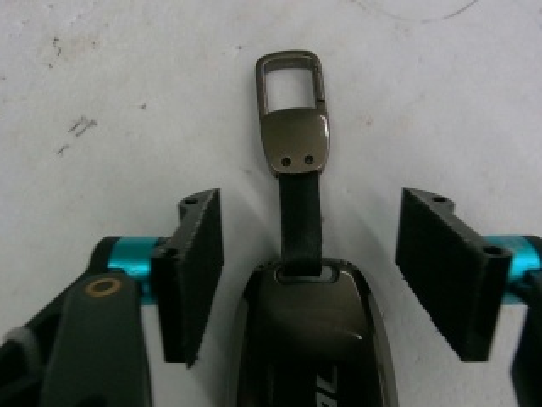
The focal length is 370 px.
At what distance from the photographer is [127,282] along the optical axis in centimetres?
6.4

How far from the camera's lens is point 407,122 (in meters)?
0.118

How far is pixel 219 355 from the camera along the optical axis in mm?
104

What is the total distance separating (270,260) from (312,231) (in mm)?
18

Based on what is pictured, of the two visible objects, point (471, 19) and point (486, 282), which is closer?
point (486, 282)

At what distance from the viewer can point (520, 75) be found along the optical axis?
120 mm

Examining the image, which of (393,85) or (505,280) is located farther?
(393,85)

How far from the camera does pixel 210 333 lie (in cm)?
10.6

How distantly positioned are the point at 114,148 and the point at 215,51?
0.047 m

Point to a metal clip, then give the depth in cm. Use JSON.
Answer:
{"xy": [292, 90], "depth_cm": 12.1}

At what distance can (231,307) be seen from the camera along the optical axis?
107 mm

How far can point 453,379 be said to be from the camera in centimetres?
10.1

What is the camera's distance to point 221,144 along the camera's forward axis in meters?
0.117

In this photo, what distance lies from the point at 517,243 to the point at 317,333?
4.7cm

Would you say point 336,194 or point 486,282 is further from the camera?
point 336,194

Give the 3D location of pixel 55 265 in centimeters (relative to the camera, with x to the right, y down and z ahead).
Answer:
(-6.5, 1.9, 11.1)

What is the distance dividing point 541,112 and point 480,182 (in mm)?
32

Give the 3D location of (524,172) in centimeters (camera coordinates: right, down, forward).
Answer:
(7.8, -1.0, 11.3)
